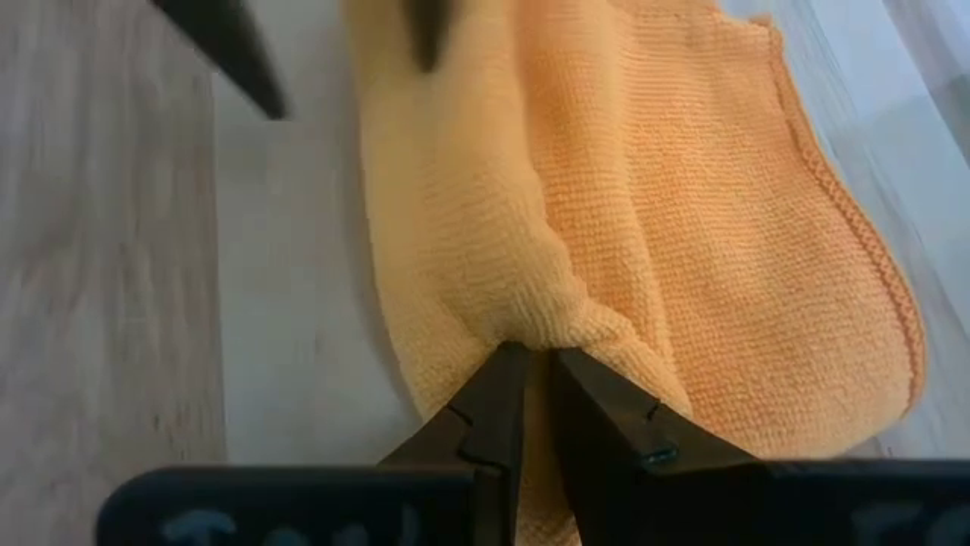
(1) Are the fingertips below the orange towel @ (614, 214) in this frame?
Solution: yes
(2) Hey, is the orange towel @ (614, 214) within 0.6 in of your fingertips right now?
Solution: no
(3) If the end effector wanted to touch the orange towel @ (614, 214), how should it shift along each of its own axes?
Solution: 0.8 in right; 1.1 in up; 0.8 in forward
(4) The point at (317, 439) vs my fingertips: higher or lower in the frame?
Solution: lower
